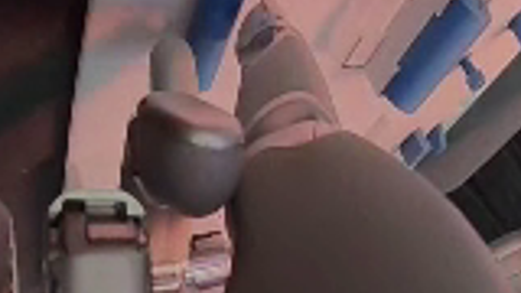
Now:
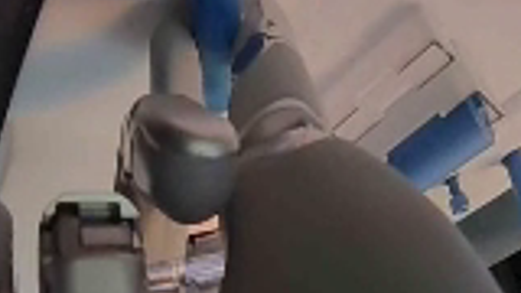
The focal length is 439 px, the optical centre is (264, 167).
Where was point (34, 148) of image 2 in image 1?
[93, 175]
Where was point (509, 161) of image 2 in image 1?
[515, 25]
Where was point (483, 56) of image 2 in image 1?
out of view
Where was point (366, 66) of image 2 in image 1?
out of view
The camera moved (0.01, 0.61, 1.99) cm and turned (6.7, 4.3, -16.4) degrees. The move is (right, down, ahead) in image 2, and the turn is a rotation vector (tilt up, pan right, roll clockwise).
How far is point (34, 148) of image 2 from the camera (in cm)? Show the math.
In image 1: (93, 175)
Lens distortion: too large to triangulate
Depth ≈ 14.7 cm
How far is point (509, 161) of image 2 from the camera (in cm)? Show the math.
In image 1: (515, 25)
Lens distortion: too large to triangulate
Depth ≈ 26.4 cm
